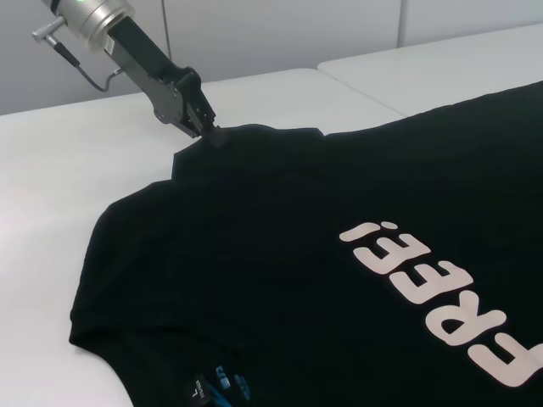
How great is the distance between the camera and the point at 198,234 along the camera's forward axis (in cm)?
43.4

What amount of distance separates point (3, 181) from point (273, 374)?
390 mm

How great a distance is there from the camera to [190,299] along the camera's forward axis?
1.204 ft

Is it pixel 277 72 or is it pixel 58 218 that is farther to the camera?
pixel 277 72

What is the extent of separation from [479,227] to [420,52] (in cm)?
55.2

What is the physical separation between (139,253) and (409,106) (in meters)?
0.42

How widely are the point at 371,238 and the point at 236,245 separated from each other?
11.1 centimetres

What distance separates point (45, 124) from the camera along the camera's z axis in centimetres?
67.8

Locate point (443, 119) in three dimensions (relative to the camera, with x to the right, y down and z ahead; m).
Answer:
(0.202, -0.104, 0.628)

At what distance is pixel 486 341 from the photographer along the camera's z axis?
324 millimetres

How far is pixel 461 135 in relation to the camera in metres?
0.59

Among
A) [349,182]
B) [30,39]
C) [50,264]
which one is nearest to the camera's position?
[50,264]

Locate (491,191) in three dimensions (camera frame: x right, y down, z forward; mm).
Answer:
(200, -13, 482)

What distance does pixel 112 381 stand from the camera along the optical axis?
0.31 meters

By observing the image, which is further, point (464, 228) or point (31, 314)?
point (464, 228)

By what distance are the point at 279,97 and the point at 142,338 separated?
0.47 metres

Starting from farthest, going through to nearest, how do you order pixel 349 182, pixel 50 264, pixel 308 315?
pixel 349 182
pixel 50 264
pixel 308 315

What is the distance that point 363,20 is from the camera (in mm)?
900

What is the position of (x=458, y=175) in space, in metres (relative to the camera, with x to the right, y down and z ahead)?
(0.179, -0.029, 0.509)

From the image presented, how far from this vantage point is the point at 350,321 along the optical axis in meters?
0.34

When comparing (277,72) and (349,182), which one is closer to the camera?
(349,182)

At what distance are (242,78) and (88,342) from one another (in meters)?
0.56

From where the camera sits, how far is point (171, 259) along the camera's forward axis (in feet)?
1.34
